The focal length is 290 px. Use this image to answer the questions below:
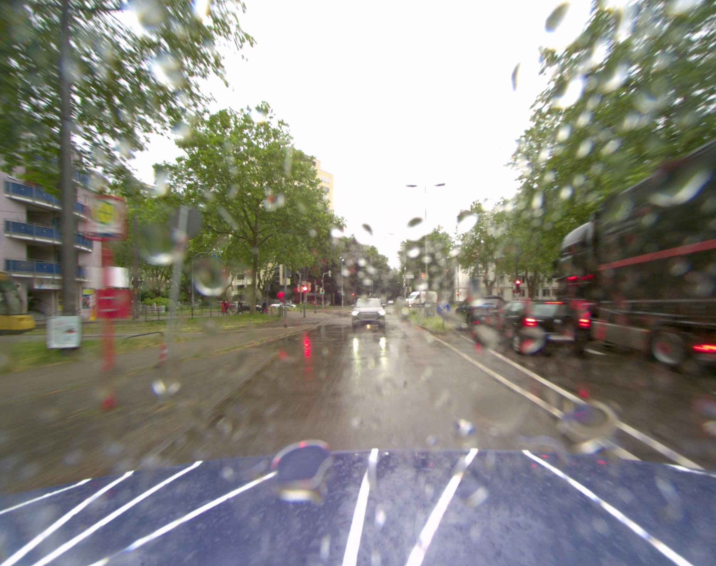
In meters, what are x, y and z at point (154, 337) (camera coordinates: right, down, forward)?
(-8.78, 2.42, 13.24)

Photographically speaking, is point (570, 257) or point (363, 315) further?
point (363, 315)

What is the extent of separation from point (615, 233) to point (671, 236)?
5.74ft

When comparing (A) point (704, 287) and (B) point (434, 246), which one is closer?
(A) point (704, 287)

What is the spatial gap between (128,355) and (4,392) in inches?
142

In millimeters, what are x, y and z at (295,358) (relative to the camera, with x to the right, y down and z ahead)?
(-1790, 2209, 8558)

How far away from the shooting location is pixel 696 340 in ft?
15.6

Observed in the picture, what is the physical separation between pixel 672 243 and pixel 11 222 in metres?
34.9

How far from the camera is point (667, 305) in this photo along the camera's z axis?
537 centimetres

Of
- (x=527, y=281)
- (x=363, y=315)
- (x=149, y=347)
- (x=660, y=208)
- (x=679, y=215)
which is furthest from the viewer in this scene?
(x=527, y=281)

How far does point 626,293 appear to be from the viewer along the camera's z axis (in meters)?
6.37

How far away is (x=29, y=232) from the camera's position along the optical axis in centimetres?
2320

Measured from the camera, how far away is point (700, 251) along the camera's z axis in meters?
4.72

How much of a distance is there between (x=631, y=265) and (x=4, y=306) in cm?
2115

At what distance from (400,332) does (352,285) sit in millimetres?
54906

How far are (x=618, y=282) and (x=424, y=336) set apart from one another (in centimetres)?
659

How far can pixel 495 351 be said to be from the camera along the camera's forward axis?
316 inches

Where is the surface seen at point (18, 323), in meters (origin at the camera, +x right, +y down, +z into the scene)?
(-13.53, 1.67, 12.59)

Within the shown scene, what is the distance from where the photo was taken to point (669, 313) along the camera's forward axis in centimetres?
517

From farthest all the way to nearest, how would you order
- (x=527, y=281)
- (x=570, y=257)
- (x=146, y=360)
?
(x=527, y=281) → (x=570, y=257) → (x=146, y=360)

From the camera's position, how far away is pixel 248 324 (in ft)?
63.5

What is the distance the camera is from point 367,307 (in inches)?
614

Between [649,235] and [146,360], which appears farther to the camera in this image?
[146,360]
